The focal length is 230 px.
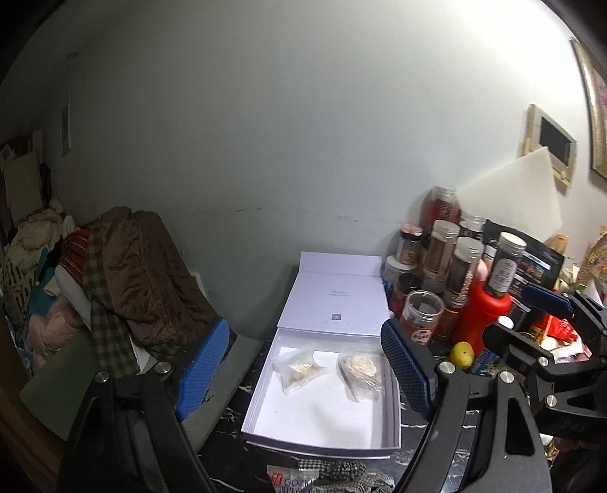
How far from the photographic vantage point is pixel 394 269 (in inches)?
21.22

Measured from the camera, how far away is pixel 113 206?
0.879m

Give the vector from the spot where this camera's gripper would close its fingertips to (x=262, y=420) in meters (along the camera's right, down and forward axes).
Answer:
(-0.065, 0.231, 0.176)

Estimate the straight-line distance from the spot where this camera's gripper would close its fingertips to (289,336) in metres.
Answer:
0.333

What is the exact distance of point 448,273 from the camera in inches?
16.07

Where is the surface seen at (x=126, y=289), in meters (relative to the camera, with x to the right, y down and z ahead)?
(-0.513, 0.096, 0.531)

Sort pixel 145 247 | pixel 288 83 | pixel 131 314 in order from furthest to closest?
pixel 145 247
pixel 131 314
pixel 288 83

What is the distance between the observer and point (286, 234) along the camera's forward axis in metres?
0.669

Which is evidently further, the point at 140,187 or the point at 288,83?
the point at 140,187

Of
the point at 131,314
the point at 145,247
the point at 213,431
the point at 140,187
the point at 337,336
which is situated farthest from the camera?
the point at 140,187

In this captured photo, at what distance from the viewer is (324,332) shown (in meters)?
0.421

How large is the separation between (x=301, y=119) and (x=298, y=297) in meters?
0.434

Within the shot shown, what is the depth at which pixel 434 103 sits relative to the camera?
39.2cm

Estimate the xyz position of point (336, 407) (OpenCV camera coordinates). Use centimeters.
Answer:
(5.7, 25.4, 33.2)

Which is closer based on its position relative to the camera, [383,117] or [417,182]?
[383,117]

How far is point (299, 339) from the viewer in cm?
43.8

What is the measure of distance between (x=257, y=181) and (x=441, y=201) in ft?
1.582

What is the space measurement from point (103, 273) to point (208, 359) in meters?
0.641

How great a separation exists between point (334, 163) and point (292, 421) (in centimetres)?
55.6

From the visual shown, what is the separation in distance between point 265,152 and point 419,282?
50.6cm

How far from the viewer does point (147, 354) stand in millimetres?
606

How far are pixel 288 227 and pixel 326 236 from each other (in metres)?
0.111

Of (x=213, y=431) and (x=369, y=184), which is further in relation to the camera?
(x=369, y=184)

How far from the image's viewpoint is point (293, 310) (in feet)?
1.565

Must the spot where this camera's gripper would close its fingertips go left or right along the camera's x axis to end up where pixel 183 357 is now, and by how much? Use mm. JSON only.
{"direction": "left", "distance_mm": 46}

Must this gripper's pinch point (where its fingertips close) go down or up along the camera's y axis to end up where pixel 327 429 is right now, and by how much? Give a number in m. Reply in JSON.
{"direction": "down", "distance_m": 0.239}

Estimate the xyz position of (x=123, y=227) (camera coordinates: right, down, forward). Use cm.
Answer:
(-55.6, -9.2, 56.2)
